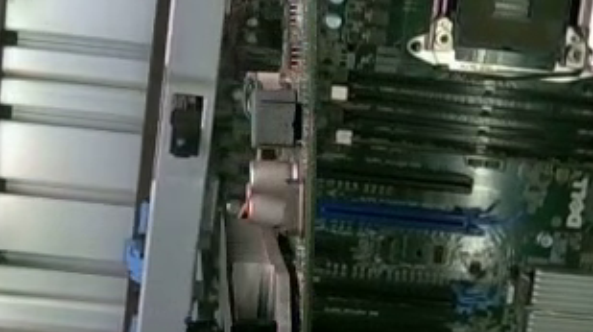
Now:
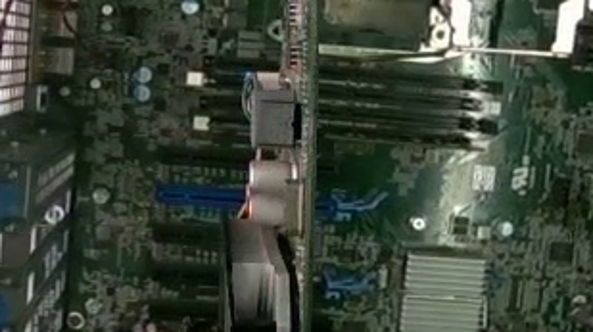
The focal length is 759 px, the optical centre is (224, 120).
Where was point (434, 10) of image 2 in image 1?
[571, 30]
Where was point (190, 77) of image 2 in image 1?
[335, 91]
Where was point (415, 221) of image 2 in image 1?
[542, 239]
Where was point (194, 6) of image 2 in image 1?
[338, 21]
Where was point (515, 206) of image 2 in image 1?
out of view
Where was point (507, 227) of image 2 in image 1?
out of view
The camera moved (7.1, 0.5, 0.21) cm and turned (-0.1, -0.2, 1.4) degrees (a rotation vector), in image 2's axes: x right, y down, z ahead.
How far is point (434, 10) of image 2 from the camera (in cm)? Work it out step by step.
Same point in image 1: (571, 30)
Lens distortion: small
With the camera's turn undone = (571, 30) rotated by (0.1, 0.2, -1.4) degrees = (572, 20)
Disparity in x = 572 - 434 = 138 px
Pixels from centre = 572 - 224 = 348 px
Depth = (focal length · move right - pixels from centre · move ahead) / disparity = (759 · 7.1 - 348 · 0.21) / 138 = (5388.9 - 73.08) / 138 = 5315.82 / 138 = 38.5 cm
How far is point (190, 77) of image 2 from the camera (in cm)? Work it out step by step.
Same point in image 1: (335, 91)
Lens distortion: small
With the camera's turn undone = (335, 91) rotated by (0.1, 0.2, -1.4) degrees = (337, 87)
Disparity in x = 337 - 190 = 147 px
Pixels from centre = 337 - 224 = 113 px
Depth = (focal length · move right - pixels from centre · move ahead) / disparity = (759 · 7.1 - 113 · 0.21) / 147 = (5388.9 - 23.73) / 147 = 5365.17 / 147 = 36.5 cm
